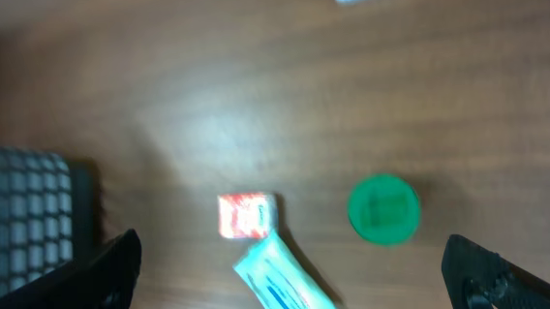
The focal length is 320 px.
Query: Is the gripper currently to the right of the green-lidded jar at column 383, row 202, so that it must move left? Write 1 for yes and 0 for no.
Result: 0
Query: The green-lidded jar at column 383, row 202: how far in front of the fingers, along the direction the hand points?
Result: Approx. 6.6 in.
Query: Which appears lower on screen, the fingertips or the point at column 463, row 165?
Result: The fingertips.
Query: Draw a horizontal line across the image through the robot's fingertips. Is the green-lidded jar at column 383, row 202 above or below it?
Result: Above.
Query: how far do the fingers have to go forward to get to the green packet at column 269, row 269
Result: Approx. 8.0 in.
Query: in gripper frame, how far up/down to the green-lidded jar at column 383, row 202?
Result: 4.3 in down.
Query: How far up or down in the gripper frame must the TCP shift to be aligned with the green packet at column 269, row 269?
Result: 9.3 in down.
